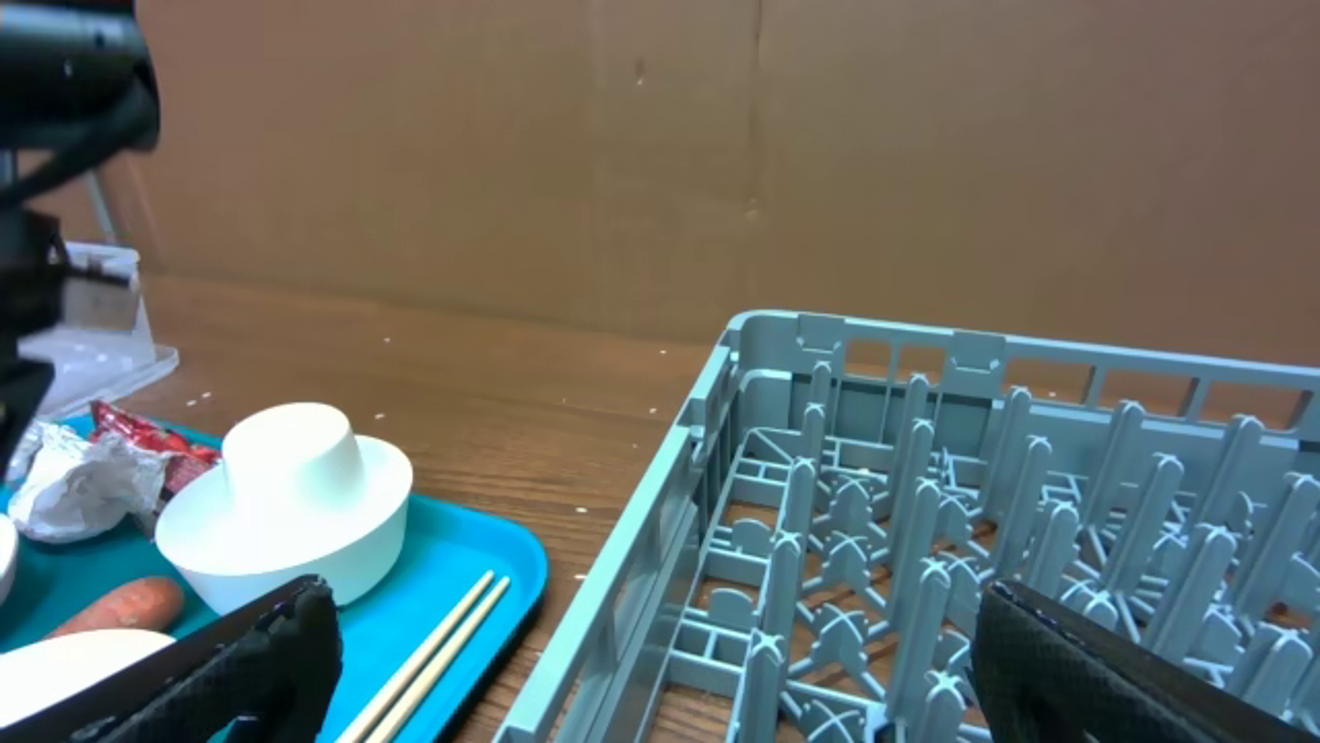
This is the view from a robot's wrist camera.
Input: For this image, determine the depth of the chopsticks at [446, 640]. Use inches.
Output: 12.6 inches
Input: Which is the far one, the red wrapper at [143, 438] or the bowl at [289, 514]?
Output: the red wrapper
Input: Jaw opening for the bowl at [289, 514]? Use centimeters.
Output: 9.4 centimeters
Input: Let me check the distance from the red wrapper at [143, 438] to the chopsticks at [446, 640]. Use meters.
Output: 0.262 meters
